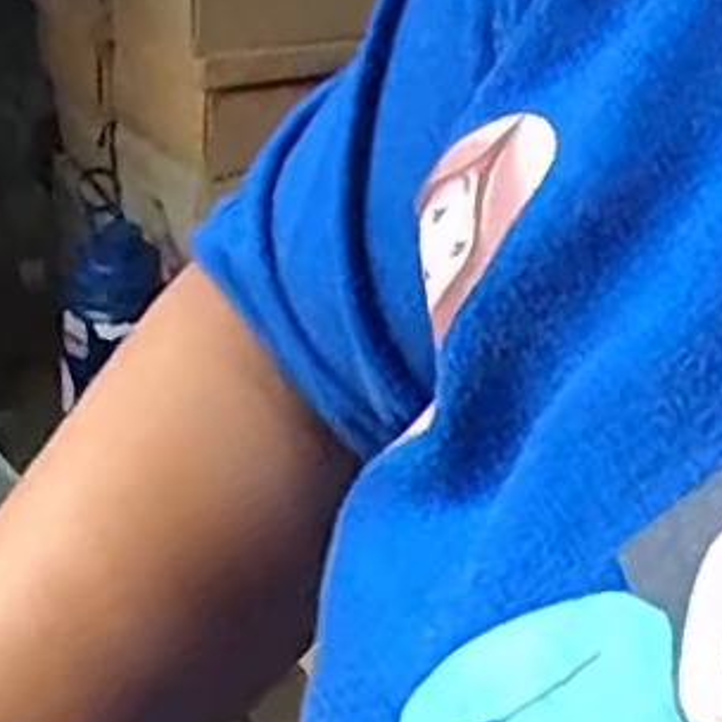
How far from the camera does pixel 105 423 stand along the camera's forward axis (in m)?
0.354

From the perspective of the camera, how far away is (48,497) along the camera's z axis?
1.129 ft

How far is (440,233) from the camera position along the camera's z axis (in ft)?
0.739

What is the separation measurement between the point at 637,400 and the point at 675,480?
0.041ft

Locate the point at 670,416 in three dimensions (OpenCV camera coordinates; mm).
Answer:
(41, 7, 185)

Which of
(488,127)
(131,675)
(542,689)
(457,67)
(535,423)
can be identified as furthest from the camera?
(131,675)

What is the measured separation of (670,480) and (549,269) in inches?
1.45

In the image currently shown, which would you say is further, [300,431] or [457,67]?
[300,431]

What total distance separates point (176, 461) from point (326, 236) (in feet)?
0.252

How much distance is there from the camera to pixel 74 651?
1.074 feet

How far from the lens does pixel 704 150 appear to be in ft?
0.631

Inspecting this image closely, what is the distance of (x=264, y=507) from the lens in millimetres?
350

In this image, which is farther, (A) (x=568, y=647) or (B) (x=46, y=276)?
(B) (x=46, y=276)

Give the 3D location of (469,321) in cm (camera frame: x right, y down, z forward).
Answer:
(1.6, -0.6, 20.4)

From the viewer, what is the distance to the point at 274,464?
352 mm

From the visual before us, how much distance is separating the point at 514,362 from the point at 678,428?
2.9 centimetres

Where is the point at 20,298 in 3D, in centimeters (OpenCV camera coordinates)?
(-44.9, -8.3, 180.0)

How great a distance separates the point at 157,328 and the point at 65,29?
943mm

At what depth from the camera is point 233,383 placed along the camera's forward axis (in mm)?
357

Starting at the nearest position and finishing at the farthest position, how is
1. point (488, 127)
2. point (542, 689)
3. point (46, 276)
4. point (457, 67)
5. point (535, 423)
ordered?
point (542, 689), point (535, 423), point (488, 127), point (457, 67), point (46, 276)

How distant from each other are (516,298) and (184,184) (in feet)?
3.193

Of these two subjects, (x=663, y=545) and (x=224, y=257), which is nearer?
(x=663, y=545)

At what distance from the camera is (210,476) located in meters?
0.347
